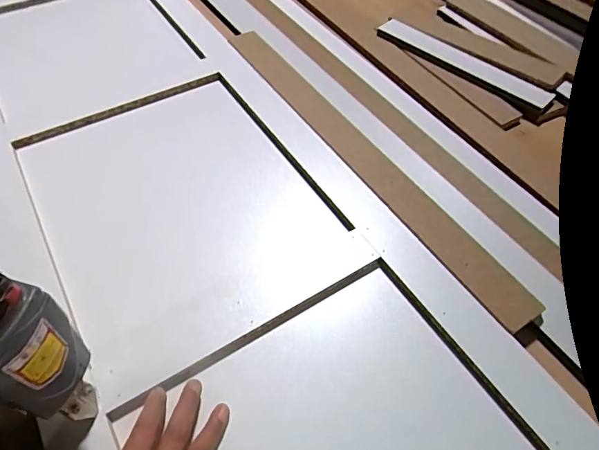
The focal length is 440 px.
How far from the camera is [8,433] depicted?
38.0 centimetres

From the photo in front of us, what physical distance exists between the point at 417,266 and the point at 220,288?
0.688ft

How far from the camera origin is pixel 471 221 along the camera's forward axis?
1.646ft

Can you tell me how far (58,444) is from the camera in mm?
354

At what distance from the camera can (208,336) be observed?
416mm

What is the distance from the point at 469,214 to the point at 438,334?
0.154 meters

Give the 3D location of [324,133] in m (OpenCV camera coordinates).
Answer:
(0.035, -0.127, 0.601)

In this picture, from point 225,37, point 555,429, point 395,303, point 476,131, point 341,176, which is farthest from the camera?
point 225,37

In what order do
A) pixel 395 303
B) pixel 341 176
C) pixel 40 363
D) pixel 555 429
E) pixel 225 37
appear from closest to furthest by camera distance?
pixel 40 363
pixel 555 429
pixel 395 303
pixel 341 176
pixel 225 37

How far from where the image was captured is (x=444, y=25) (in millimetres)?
765

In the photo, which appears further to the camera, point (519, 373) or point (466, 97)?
point (466, 97)

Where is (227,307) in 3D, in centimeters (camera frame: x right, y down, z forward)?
(-7.2, 8.2, 43.6)

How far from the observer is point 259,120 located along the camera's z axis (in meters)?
0.616

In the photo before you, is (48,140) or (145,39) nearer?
(48,140)

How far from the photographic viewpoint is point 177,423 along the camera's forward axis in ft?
1.126

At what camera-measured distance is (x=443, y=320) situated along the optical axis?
1.415 feet

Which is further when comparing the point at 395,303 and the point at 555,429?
the point at 395,303

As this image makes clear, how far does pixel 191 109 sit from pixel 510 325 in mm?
500

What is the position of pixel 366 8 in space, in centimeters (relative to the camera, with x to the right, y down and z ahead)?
(12.9, -41.3, 83.1)

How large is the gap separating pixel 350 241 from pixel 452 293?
0.390 feet

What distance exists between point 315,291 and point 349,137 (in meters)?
0.245

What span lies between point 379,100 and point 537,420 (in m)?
0.443

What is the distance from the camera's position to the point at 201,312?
0.438 m
